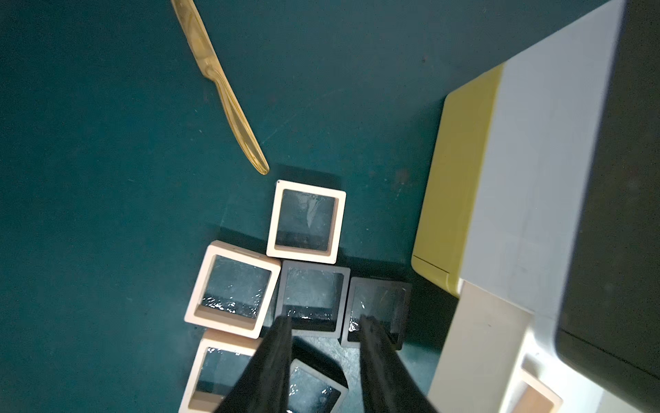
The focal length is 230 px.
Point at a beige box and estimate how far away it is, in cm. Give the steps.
Pixel: (205, 316)
Edges: (197, 279), (269, 302)
Apparent span = √((269 − 197)² + (302 − 279)²) = 76 px
True span ≈ 6.8 cm
Distance from the camera = focal length × true span ÷ apparent span = 230 × 6.8 ÷ 76 = 20.6 cm
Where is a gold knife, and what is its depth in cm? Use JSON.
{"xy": [189, 18], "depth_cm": 20.9}
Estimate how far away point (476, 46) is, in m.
0.265
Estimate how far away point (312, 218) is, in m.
0.241
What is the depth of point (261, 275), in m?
0.233
